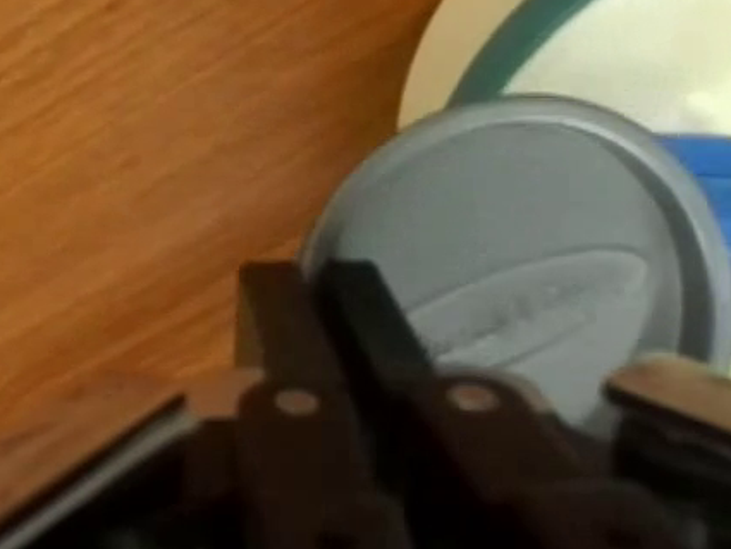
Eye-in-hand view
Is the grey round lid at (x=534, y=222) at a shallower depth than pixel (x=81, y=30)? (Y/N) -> Y
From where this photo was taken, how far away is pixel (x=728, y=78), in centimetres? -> Approximately 26.2 cm.
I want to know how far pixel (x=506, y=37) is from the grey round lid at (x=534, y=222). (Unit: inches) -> ~1.9 in
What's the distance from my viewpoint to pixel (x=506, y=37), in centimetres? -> Around 21.5 cm.
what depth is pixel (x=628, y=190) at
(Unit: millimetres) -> Approximately 179 mm.
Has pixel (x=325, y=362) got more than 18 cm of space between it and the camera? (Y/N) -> N
